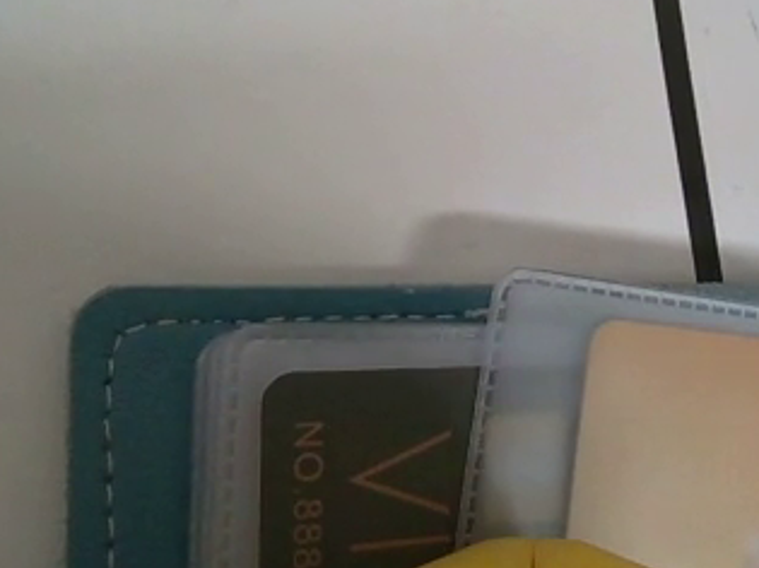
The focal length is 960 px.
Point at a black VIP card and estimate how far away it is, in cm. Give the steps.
Location: (365, 448)
Edge pixels: (261, 497), (459, 497)
Apparent size = 459 - 261 = 198 px
Real size ≈ 1.9 cm
Distance from the camera = focal length × real size / apparent size = 960 × 1.9 / 198 = 9.2 cm
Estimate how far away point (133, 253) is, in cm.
9.2
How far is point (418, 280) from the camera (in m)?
0.104
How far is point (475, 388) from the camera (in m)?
0.093
